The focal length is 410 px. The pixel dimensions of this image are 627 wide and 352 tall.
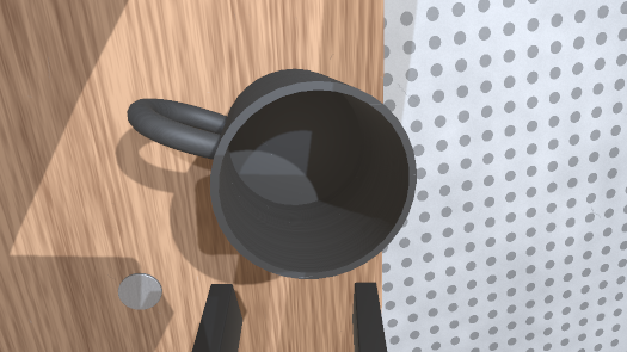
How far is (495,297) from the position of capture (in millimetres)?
280

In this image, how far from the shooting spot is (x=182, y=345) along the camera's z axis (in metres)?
0.254

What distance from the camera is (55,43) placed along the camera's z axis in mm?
196

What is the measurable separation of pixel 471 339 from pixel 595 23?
0.713ft

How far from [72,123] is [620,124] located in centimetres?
31.6

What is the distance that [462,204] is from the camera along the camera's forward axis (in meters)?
0.254

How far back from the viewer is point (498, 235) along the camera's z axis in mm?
265

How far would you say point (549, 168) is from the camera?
0.838 ft

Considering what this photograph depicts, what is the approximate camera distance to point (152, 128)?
149mm

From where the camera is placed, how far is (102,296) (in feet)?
0.777

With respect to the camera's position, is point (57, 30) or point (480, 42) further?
point (480, 42)

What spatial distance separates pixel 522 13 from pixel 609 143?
106 millimetres

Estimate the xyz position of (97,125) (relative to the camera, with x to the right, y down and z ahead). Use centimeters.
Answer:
(-10.8, -2.5, 20.9)

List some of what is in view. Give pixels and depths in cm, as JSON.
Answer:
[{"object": "mug", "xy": [296, 170], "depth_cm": 22.7}, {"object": "coin", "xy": [140, 291], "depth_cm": 23.7}]

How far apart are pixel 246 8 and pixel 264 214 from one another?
101 mm

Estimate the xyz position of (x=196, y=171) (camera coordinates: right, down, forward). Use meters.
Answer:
(-0.063, -0.002, 0.223)
